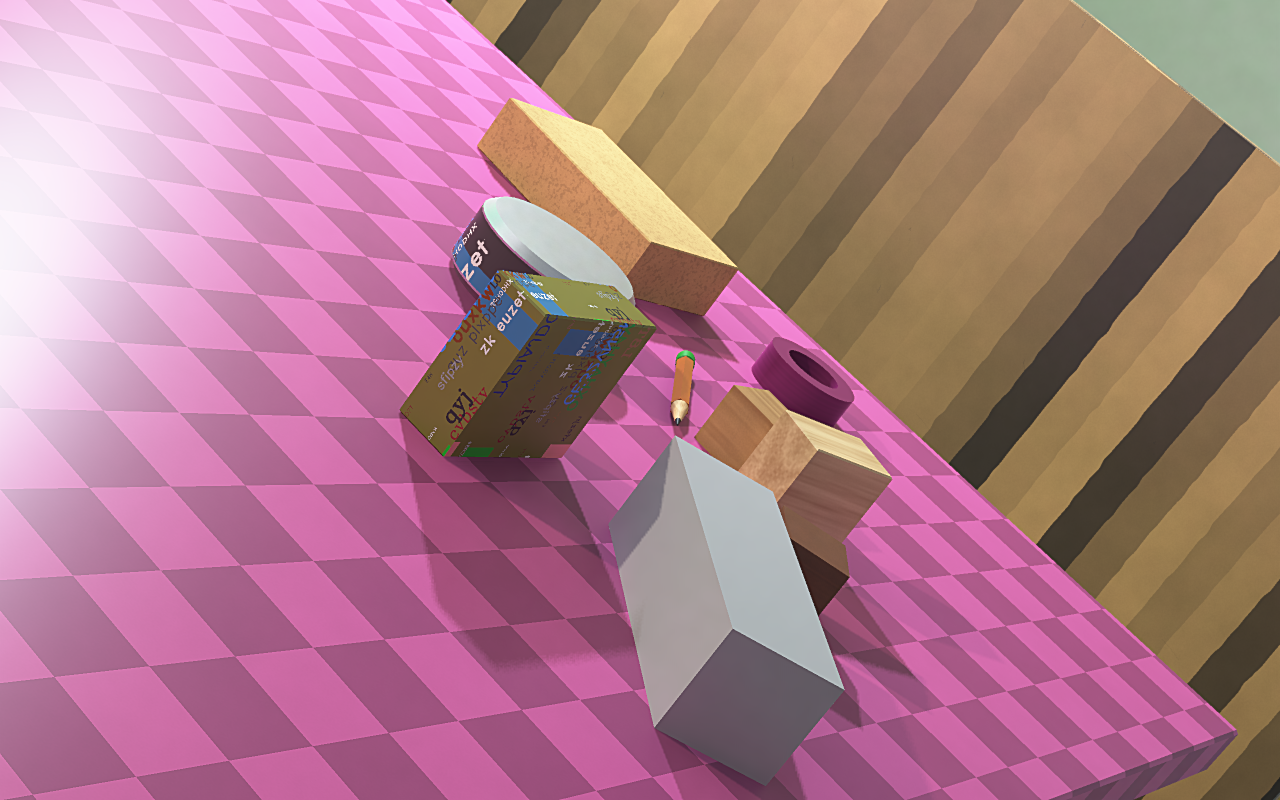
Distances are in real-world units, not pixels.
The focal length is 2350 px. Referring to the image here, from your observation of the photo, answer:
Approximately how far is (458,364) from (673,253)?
34.0 cm

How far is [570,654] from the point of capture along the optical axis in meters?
0.821

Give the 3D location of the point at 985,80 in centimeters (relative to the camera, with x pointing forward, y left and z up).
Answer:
(160.5, -23.6, 21.8)

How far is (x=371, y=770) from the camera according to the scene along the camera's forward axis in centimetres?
67.6

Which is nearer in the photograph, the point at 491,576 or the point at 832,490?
the point at 491,576

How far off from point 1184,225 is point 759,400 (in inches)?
21.56

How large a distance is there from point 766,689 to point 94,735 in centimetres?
27.7

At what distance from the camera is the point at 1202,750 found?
3.935 ft

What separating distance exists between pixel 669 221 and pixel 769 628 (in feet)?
1.535

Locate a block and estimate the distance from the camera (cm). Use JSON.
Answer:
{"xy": [818, 473], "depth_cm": 103.7}

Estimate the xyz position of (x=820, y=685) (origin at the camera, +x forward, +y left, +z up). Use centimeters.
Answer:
(81.5, -6.2, -9.9)

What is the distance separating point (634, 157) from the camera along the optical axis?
1.739 metres

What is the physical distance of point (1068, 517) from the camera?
61.79 inches

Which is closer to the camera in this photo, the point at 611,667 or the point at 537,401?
the point at 611,667

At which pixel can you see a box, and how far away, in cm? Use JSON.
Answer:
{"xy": [527, 367], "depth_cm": 89.3}

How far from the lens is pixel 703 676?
2.648ft

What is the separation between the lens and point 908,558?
114.6cm

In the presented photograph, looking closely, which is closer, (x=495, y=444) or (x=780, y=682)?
(x=780, y=682)

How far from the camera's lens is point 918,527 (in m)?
1.198
